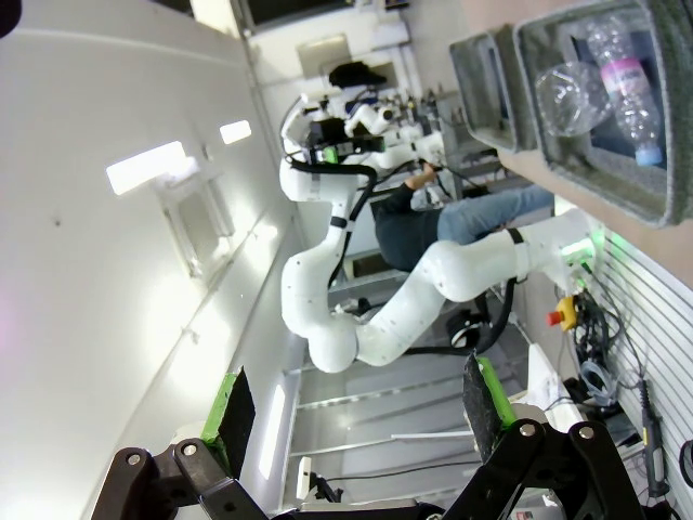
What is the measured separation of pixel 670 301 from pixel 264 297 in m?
3.681

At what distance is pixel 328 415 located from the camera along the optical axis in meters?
3.813

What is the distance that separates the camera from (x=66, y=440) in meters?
1.310

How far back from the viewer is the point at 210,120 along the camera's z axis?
146.68 inches

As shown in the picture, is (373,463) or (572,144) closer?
(572,144)

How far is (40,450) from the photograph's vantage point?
1151 mm

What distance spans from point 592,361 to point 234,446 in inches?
39.18

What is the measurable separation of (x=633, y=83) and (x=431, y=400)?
3778mm

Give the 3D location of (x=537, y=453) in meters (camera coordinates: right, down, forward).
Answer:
(0.050, 0.048, 0.086)

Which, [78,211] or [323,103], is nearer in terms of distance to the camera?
[323,103]

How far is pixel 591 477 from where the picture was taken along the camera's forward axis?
7.4 cm

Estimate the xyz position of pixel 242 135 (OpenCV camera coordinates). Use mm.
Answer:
(-1231, -1622, 4537)

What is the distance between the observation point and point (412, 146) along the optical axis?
2252 millimetres

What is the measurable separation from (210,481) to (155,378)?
90.27 inches

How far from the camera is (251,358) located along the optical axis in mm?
3308

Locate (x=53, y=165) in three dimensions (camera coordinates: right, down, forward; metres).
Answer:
(-1.491, -0.535, 1.597)

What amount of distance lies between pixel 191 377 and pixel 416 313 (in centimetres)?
197.0

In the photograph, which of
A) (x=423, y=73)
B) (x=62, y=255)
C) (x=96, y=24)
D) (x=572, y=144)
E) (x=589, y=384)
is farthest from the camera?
(x=423, y=73)

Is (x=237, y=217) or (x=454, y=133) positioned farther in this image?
(x=237, y=217)

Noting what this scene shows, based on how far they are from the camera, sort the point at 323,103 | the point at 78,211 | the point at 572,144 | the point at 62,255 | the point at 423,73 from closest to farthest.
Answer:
the point at 572,144, the point at 323,103, the point at 62,255, the point at 78,211, the point at 423,73

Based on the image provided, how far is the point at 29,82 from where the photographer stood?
1.411 metres

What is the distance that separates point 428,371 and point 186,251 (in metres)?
2.680

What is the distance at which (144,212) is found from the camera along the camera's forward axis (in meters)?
2.359
